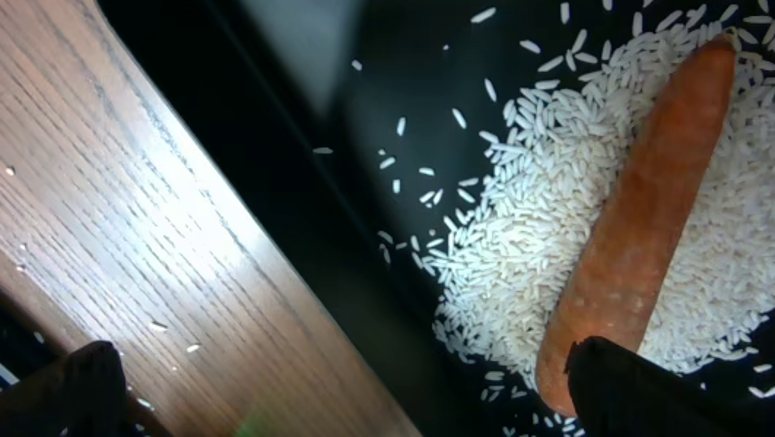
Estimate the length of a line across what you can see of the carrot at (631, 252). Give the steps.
Physical size ≈ 12.8 cm
Opposite edges: (558, 411), (729, 43)
Size in the image = √((729 − 558)² + (411 − 43)²) = 406 px
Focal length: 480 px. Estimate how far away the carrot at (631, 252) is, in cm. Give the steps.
Depth = focal length × physical size / size in the image = 480 × 12.8 / 406 = 15.1 cm
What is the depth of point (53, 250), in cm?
19.5
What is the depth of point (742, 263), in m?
0.16
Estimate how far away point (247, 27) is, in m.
0.14
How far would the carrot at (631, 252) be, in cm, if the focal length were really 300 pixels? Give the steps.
Depth = focal length × physical size / size in the image = 300 × 12.8 / 406 = 9.5 cm
